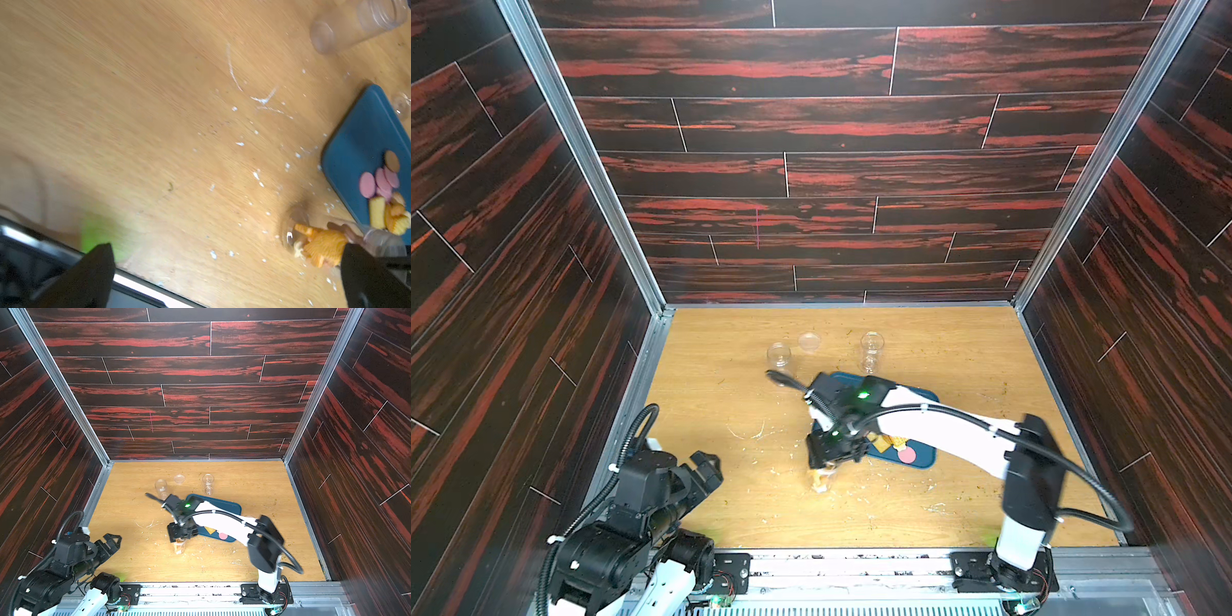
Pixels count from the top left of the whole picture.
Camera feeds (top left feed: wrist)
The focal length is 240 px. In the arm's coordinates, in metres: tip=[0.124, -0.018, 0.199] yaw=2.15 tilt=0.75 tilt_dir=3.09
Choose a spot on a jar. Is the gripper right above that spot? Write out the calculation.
Jar: at (327, 243)
Where the gripper would land: (139, 187)
Offset right in the image: about 0.197 m
Offset up in the image: about -0.062 m
Image right, in the arm's axes = (cos(yaw), sin(yaw)) = (cos(2.15), sin(2.15)) = (-0.547, 0.837)
Image up, in the arm's axes = (-sin(yaw), cos(yaw)) = (-0.837, -0.547)
Move = offset right * image right + offset up * image up = 0.197 * (-0.547, 0.837) + (-0.062) * (-0.837, -0.547) = (-0.056, 0.199) m
New position = tip + move = (0.124, -0.018) + (-0.056, 0.199) = (0.068, 0.181) m
Distance to move = sqrt((-0.056)^2 + 0.199^2) = 0.207 m
Lined up (within 0.02 m)? 0.207 >= 0.02, so no
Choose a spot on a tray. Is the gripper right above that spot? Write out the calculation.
Tray: at (357, 142)
Where the gripper would land: (139, 187)
Offset right in the image: about 0.378 m
Offset up in the image: about 0.052 m
Image right, in the arm's axes = (cos(yaw), sin(yaw)) = (cos(2.15), sin(2.15)) = (-0.547, 0.837)
Image up, in the arm's axes = (-sin(yaw), cos(yaw)) = (-0.837, -0.547)
Move = offset right * image right + offset up * image up = 0.378 * (-0.547, 0.837) + 0.052 * (-0.837, -0.547) = (-0.250, 0.288) m
New position = tip + move = (0.124, -0.018) + (-0.250, 0.288) = (-0.126, 0.270) m
Distance to move = sqrt((-0.250)^2 + 0.288^2) = 0.381 m
Lined up (within 0.02 m)? 0.381 >= 0.02, so no
